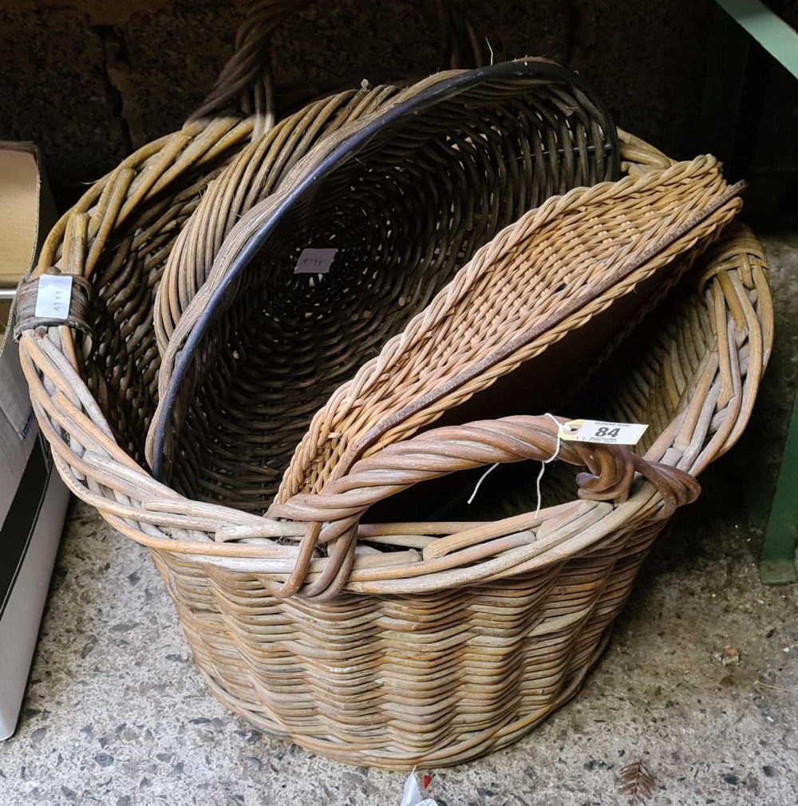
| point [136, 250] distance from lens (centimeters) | 128.0 |
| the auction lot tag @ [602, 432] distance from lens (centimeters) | 85.5 |
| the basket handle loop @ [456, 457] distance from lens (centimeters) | 86.3 |
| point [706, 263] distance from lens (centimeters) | 120.3 |
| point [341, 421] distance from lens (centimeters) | 96.6 |
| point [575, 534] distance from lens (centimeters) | 95.6 |
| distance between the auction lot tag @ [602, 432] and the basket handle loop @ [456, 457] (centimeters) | 9.7 |
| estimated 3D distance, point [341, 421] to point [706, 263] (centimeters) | 42.7 |
